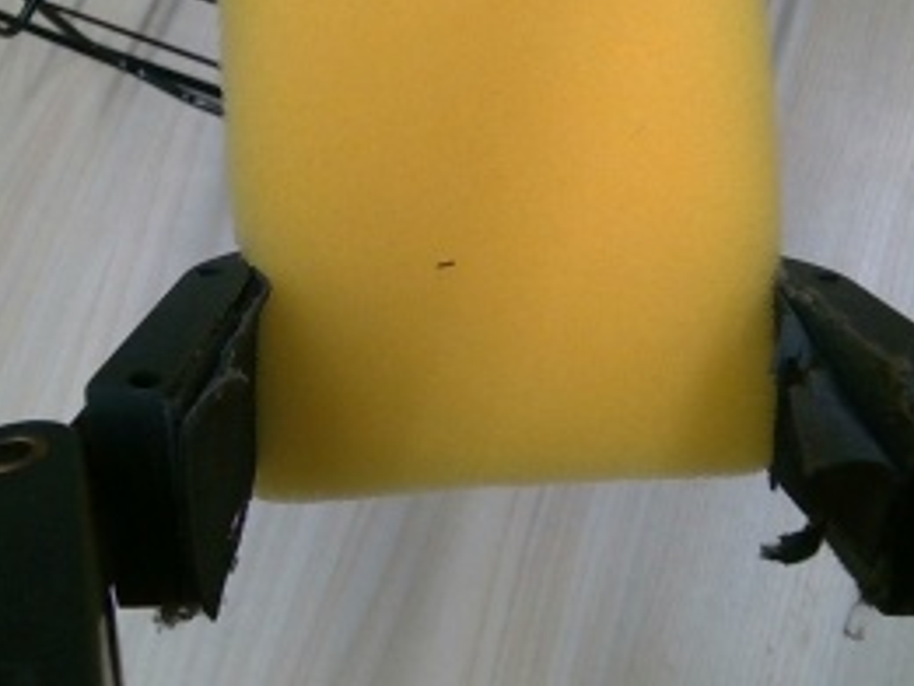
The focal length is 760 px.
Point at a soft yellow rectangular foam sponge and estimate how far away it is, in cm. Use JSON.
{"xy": [495, 1], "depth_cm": 9.3}
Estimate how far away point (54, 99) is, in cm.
26.2
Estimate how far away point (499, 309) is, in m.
0.09
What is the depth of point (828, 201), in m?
0.22
